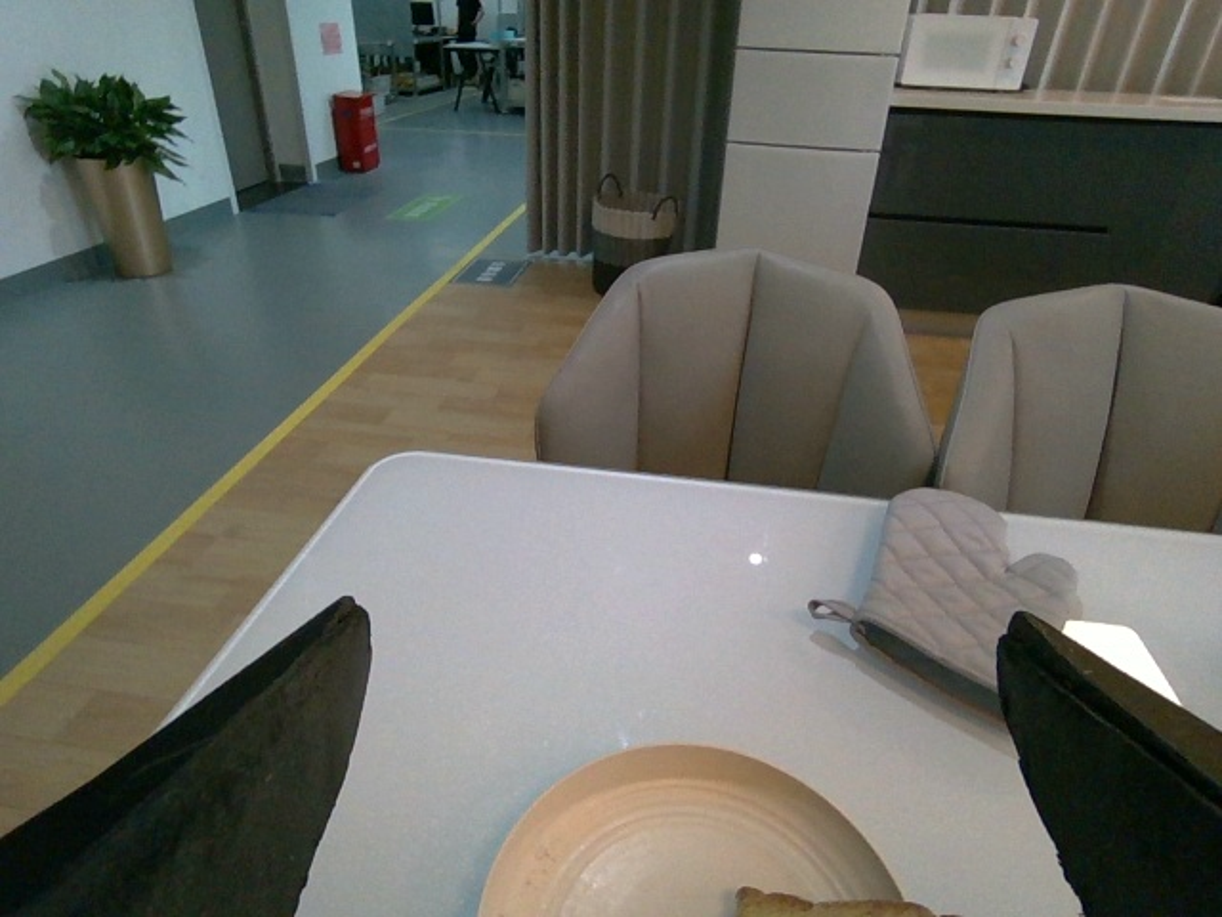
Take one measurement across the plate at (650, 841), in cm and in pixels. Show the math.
True size ≈ 19.4 cm
Edges: (512, 831), (856, 831)
Size in the image = 856 - 512 = 344 px
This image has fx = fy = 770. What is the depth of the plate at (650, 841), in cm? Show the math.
Depth = focal length * true size / size in the image = 770 * 19.4 / 344 = 43.4 cm
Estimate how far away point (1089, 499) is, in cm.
89.7
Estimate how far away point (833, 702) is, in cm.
55.1
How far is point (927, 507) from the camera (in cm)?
72.3
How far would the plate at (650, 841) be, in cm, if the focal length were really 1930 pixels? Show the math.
Depth = focal length * true size / size in the image = 1930 * 19.4 / 344 = 108.8 cm
